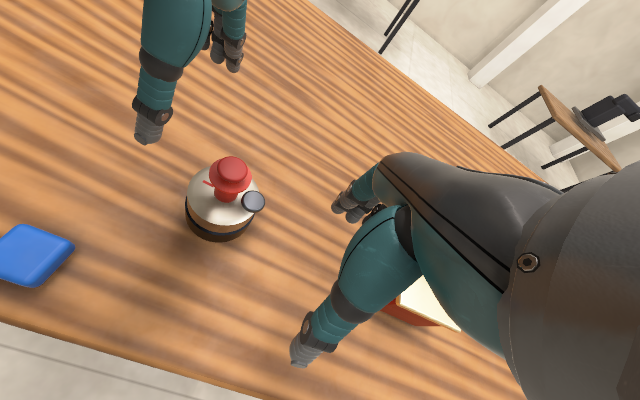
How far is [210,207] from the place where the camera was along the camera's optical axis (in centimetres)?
34.0

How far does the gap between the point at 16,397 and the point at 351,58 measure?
154.8 centimetres

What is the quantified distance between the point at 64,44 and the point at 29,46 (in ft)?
0.15

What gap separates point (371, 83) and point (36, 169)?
35.21 inches

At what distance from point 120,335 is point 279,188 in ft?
1.08

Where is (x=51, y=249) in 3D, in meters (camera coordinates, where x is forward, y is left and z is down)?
(0.286, 0.326, 0.060)

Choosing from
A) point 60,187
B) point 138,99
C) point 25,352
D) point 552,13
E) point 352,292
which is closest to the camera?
point 352,292

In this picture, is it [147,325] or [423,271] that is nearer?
[423,271]

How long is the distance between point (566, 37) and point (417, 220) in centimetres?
594.2

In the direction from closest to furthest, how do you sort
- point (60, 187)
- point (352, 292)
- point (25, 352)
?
1. point (352, 292)
2. point (60, 187)
3. point (25, 352)

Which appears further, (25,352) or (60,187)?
(25,352)

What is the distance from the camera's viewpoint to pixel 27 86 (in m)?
0.37

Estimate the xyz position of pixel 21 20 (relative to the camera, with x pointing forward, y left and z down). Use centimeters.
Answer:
(41.3, 52.3, -31.5)

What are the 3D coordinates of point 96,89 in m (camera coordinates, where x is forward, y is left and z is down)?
(0.420, 0.399, -0.197)

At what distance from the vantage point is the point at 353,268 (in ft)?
0.32

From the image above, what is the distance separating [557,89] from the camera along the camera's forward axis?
169.84 inches

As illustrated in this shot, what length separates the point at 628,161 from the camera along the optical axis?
403.1 cm

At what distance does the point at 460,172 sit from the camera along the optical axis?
0.08 metres

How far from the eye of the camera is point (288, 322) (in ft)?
1.31

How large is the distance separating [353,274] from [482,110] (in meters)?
4.72

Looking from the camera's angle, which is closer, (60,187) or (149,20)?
(149,20)

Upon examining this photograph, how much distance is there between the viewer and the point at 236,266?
39.9 cm

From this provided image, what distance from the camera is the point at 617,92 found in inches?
161.92
